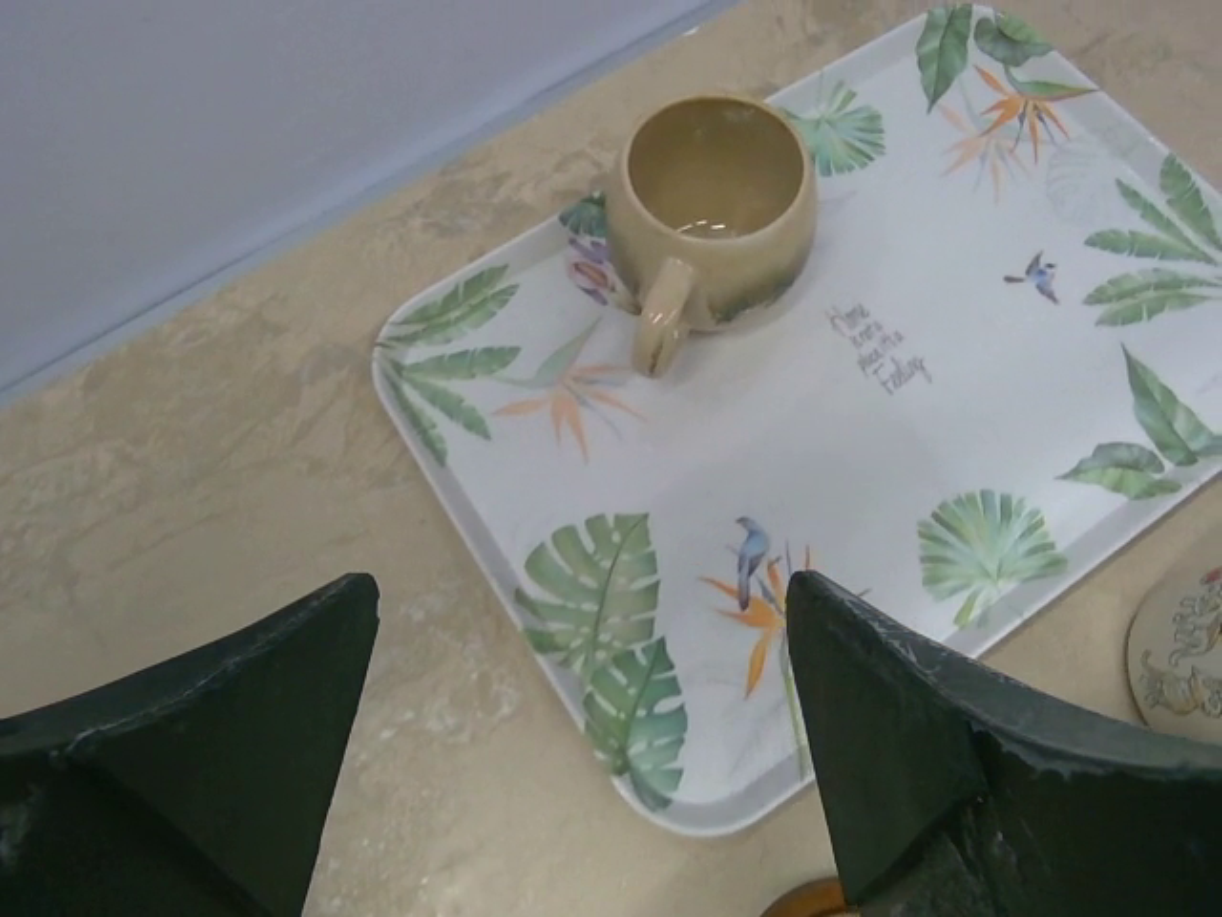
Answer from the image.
<question>How wide is the tan cup, so I know how far to open the claw?
Options: 5.4 centimetres | 3.1 centimetres | 9.6 centimetres</question>
<answer>9.6 centimetres</answer>
<question>Looking at this photo, what's the depth of the tan cup?
Options: 9.6 centimetres | 37.6 centimetres | 74.5 centimetres | 19.0 centimetres</question>
<answer>37.6 centimetres</answer>
